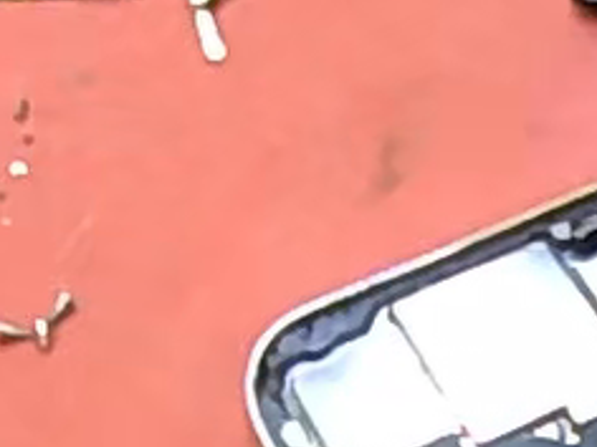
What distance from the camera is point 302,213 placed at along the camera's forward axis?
0.762ft

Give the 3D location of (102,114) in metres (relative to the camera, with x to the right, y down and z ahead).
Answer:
(-0.029, -0.016, 0.244)

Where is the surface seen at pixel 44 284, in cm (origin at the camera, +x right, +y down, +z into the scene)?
(-3.5, 0.8, 22.4)

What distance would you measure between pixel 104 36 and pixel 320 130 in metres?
0.038

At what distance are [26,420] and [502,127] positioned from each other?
81 mm

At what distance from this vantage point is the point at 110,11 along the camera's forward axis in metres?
0.256

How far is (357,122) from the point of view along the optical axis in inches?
9.57

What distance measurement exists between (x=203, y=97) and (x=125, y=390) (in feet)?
0.170

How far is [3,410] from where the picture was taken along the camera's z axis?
214mm

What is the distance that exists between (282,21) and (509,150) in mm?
41

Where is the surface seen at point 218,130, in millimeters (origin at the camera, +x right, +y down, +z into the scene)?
(-12, -14, 241)

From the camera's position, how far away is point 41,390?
0.215 meters

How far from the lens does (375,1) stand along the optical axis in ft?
0.843

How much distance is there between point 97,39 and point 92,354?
0.189 feet

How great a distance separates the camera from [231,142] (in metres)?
0.240

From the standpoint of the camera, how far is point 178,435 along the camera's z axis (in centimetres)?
21.0

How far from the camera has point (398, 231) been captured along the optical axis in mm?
230
